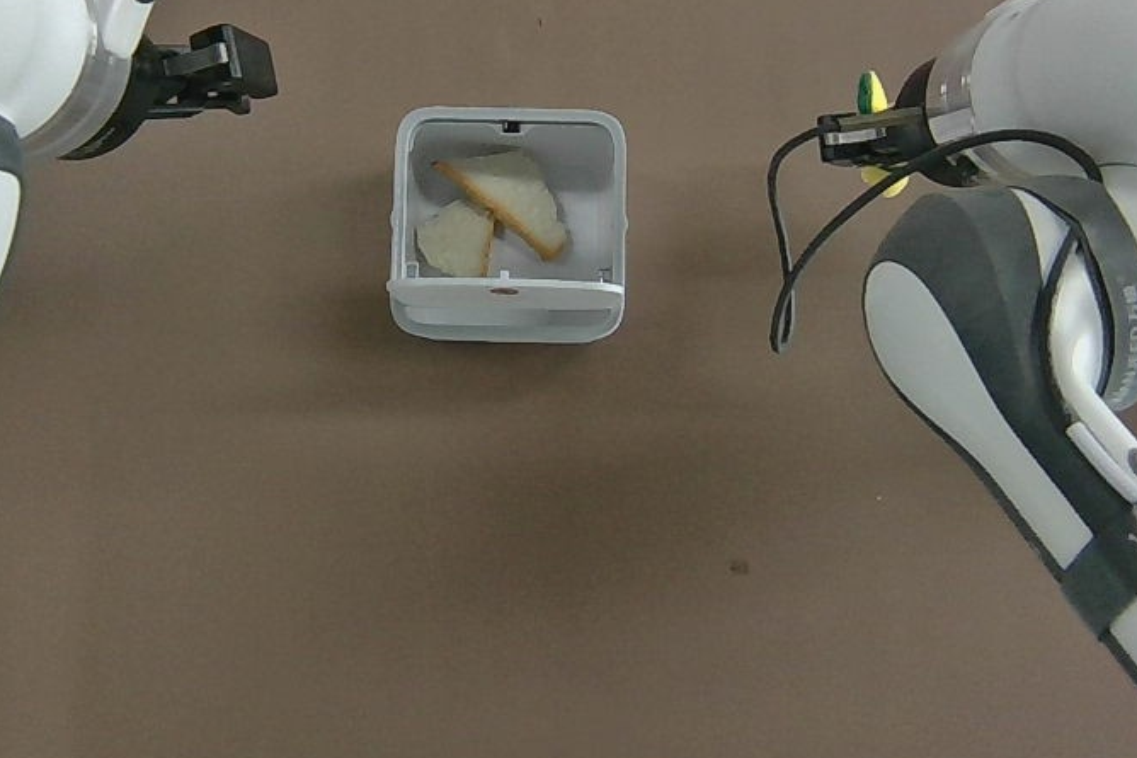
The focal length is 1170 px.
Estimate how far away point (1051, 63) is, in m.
0.478
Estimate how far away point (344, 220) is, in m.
0.883
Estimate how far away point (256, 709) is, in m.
0.826
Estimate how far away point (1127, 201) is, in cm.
45.5
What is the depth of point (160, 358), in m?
0.863
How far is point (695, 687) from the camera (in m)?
0.842
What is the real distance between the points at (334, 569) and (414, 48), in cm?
39.3
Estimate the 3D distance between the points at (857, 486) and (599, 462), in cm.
19.0
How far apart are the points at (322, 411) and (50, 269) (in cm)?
22.9
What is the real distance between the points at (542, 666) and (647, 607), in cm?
8.7
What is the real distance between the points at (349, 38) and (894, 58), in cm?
42.0
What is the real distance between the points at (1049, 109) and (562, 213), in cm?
43.4
